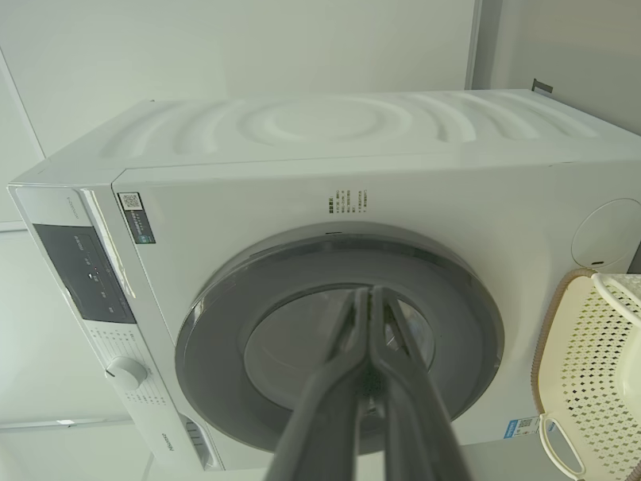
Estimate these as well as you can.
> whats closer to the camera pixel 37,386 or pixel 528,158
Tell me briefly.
For pixel 37,386 versus pixel 528,158, closer to the camera is pixel 528,158.
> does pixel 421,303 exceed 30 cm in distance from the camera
yep
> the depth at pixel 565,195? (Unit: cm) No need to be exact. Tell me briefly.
Pixel 565,195 lies at roughly 43 cm from the camera.
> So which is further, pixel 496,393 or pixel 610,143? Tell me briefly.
Checking pixel 496,393 against pixel 610,143, the farther from the camera turns out to be pixel 496,393.
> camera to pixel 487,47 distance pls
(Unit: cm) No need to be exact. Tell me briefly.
From the viewpoint of this photo, pixel 487,47 is 90 cm away.
